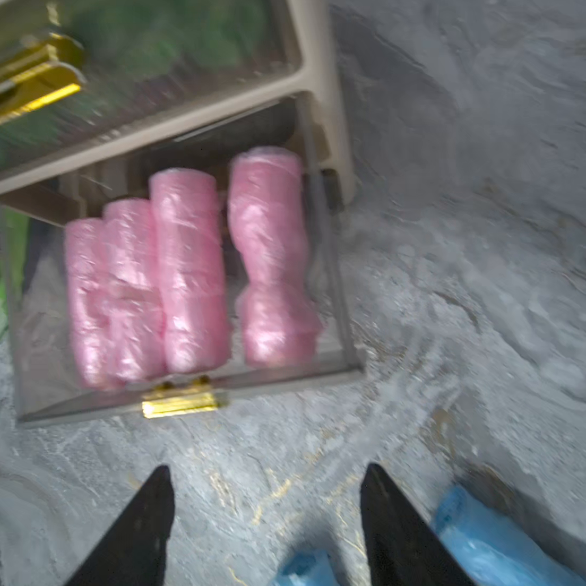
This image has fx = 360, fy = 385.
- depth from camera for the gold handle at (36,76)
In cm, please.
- The depth of the gold handle at (36,76) is 11.6 cm.
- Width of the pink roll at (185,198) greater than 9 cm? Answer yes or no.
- no
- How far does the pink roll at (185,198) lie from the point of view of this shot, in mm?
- The pink roll at (185,198) has a depth from the camera of 194 mm.
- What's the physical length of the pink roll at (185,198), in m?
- Taking its longest dimension, the pink roll at (185,198) measures about 0.102 m.
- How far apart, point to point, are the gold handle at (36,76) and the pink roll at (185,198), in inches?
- Going straight from the gold handle at (36,76) to the pink roll at (185,198) covers 3.4 in.
